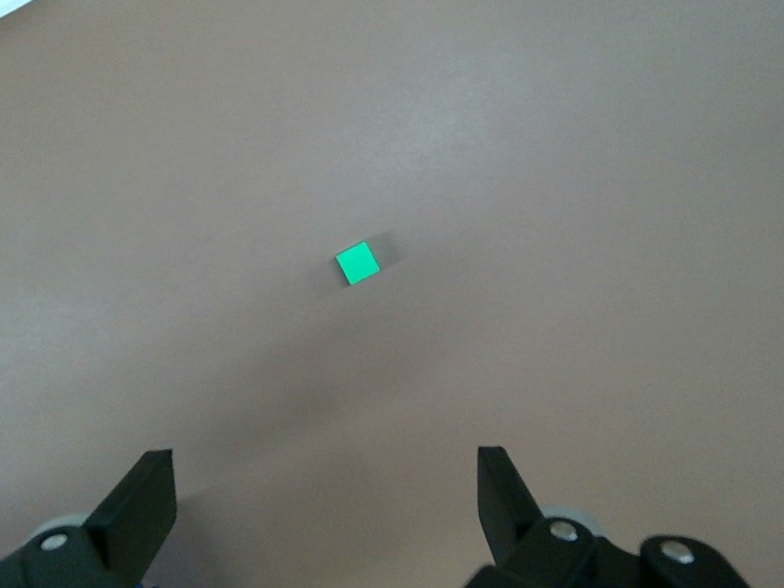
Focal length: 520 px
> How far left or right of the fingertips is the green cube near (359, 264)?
Right 1.3 centimetres.
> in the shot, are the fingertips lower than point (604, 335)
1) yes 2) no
1) yes
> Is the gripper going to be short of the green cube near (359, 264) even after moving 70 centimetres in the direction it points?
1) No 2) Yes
1) No
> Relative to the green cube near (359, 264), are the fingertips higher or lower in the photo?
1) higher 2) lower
2) lower
